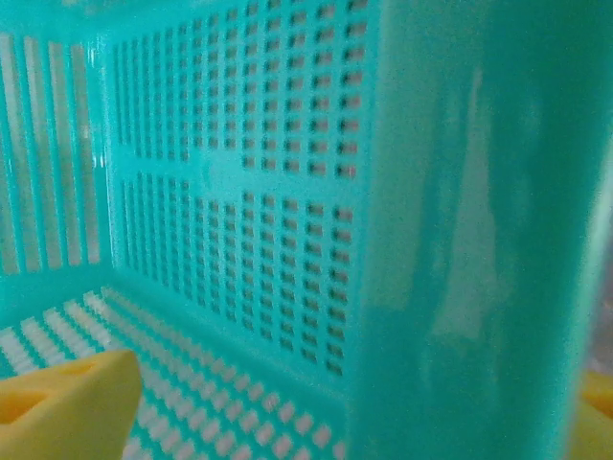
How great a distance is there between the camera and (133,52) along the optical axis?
0.807ft

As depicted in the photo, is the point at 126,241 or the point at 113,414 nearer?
the point at 113,414

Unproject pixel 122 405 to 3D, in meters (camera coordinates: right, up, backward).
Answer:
(-0.044, -0.041, -0.086)

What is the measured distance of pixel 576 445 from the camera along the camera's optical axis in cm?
6.3

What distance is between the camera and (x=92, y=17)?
9.95 inches

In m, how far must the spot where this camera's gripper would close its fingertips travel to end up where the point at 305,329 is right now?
0.086

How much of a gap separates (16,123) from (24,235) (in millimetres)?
77

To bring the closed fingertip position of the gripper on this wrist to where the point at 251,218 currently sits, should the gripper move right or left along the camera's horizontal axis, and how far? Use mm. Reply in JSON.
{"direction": "left", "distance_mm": 31}

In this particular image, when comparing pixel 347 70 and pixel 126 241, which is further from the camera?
pixel 126 241

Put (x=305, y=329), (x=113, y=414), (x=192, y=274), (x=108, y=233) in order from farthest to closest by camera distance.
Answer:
(x=108, y=233) → (x=192, y=274) → (x=305, y=329) → (x=113, y=414)

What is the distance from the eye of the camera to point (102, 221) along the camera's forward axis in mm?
297

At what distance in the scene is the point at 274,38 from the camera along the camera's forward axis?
16.7 cm

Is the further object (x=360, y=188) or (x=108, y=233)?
(x=108, y=233)

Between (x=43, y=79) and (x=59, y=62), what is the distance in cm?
1.6

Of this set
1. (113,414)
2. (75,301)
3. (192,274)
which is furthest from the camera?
(75,301)

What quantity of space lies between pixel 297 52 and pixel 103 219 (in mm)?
223

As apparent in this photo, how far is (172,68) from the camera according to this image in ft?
0.722

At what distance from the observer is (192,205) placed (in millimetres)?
228

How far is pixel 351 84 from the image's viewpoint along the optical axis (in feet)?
0.476

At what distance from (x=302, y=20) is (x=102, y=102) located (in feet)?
0.648

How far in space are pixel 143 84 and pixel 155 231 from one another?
98 mm

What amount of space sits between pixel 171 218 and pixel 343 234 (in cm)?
13.8

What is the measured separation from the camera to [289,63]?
16.3 centimetres

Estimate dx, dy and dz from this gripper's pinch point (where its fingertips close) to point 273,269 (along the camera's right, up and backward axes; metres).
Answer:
(-0.019, 0.014, -0.095)

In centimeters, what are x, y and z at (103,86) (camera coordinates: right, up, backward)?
(-15.4, 10.5, -27.7)

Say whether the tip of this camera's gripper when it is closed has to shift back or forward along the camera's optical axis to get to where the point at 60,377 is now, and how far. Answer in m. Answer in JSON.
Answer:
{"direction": "back", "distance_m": 0.018}

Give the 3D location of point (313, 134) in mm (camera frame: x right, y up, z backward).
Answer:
(1, 39, -160)
